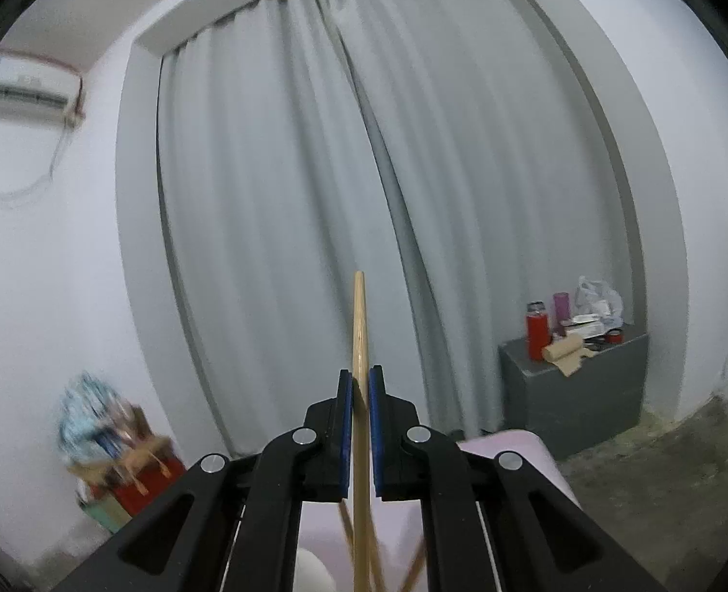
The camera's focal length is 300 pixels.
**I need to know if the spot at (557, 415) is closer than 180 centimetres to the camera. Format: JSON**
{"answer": true}

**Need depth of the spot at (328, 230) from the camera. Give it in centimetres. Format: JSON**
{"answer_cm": 109.6}

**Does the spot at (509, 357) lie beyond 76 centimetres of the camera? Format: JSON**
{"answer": true}

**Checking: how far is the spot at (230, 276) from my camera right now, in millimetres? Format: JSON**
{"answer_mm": 1155}

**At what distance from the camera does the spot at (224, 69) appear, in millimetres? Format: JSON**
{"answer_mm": 1001}

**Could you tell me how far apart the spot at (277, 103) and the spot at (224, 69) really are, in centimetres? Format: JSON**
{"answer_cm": 42.6}

